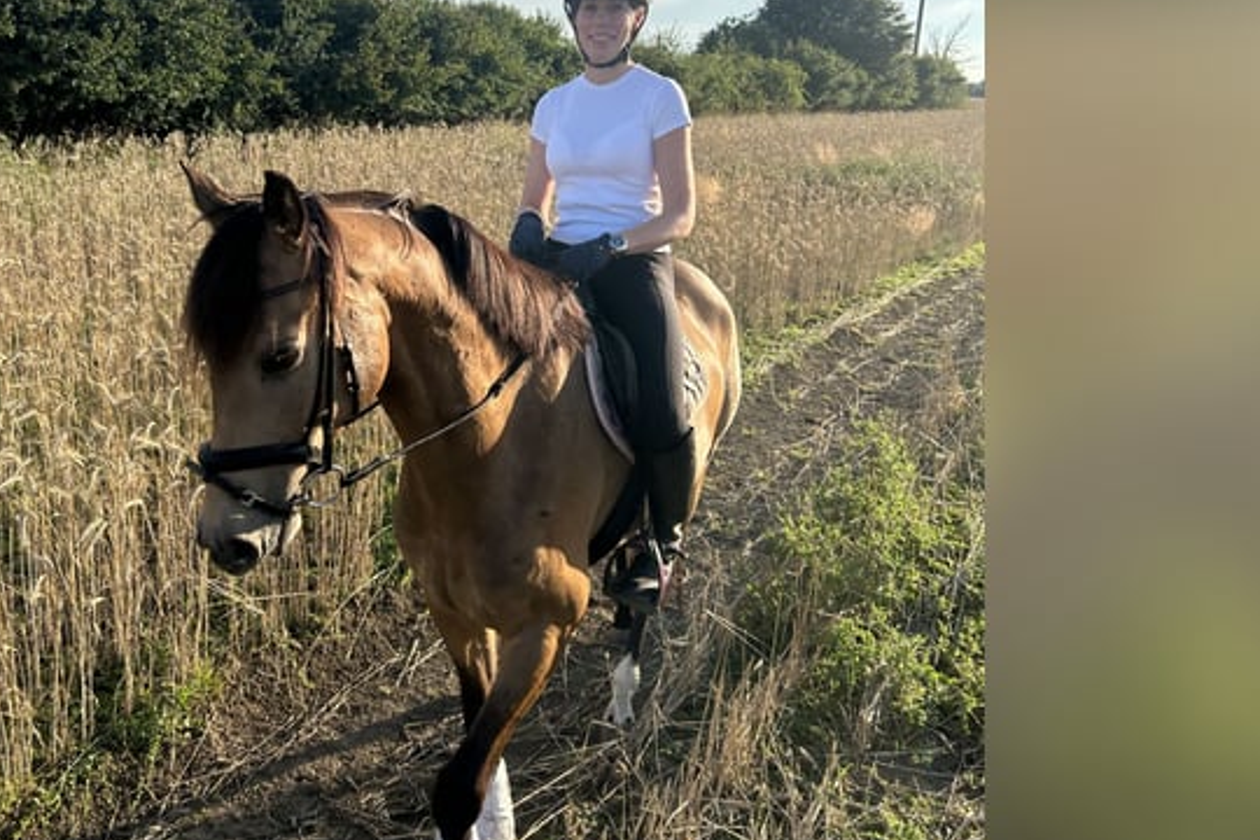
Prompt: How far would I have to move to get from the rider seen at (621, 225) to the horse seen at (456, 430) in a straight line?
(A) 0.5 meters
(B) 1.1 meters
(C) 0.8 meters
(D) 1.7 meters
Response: (C) 0.8 meters

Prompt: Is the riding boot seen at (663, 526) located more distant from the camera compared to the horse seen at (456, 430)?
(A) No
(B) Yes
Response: (B) Yes

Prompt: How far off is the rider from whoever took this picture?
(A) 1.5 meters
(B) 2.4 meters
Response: (B) 2.4 meters

